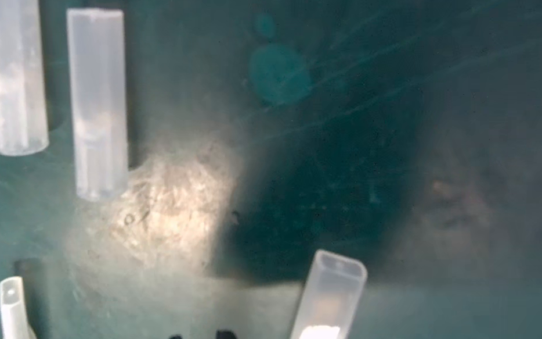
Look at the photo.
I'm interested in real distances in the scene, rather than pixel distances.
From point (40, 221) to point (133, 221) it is 3.2 cm.
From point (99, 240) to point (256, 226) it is 4.6 cm.
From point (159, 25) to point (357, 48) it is 4.0 cm.
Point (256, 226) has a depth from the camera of 9.8 cm.
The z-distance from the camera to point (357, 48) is 7.8 cm.
